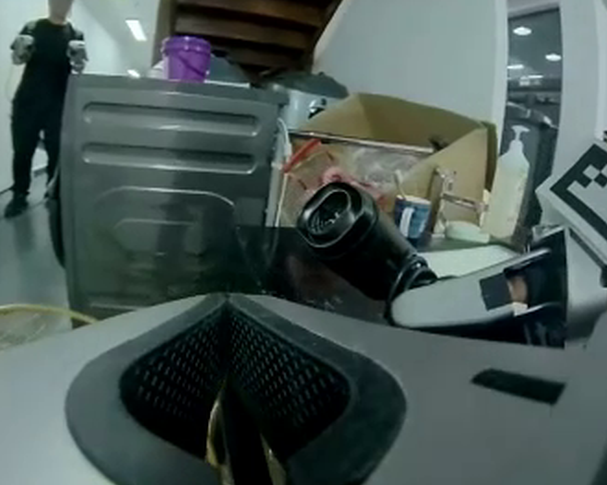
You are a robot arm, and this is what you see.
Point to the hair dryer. (358, 235)
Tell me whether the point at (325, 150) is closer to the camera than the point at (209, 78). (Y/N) Y.
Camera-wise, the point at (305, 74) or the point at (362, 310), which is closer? The point at (362, 310).
